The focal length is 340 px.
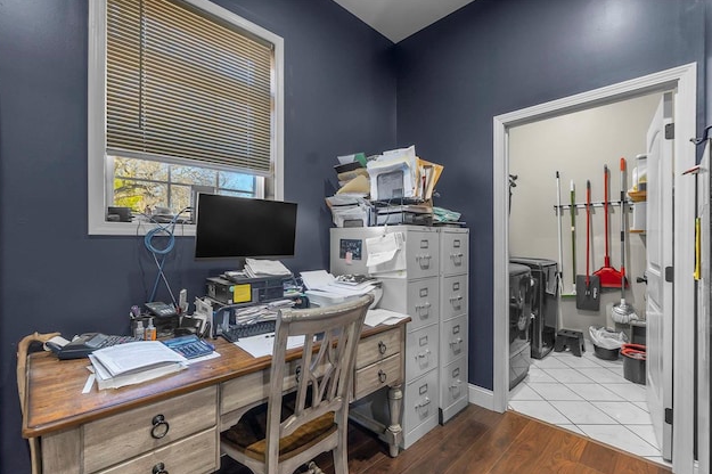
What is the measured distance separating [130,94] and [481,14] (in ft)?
8.31

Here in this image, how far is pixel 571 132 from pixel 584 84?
7.35 feet

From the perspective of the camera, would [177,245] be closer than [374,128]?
Yes

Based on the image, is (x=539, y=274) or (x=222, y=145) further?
(x=539, y=274)

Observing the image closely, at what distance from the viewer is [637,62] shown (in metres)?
1.98

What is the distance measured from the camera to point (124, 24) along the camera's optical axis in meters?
1.69

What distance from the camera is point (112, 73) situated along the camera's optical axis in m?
1.65

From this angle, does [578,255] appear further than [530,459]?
Yes

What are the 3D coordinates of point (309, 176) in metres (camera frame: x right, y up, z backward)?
(-0.34, 0.44, -2.47)

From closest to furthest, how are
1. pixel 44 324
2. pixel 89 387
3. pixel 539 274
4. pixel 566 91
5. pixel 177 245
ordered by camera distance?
pixel 89 387 < pixel 44 324 < pixel 177 245 < pixel 566 91 < pixel 539 274

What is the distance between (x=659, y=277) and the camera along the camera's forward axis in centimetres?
204

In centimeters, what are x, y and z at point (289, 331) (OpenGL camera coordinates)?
(-23, -33, -118)

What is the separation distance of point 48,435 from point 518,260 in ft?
12.7

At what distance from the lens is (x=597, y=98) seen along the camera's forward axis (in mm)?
2112

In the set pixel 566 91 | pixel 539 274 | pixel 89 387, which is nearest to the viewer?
pixel 89 387

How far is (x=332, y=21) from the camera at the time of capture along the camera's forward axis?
265 centimetres

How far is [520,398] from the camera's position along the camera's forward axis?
2.71 meters

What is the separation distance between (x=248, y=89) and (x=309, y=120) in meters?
0.47

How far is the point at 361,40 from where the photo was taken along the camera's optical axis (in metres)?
2.91

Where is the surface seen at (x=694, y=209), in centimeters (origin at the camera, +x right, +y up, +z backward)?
(172, 14, -173)

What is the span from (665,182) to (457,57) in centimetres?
173

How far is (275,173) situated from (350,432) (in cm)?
178

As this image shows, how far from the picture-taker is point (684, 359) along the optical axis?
1762 millimetres
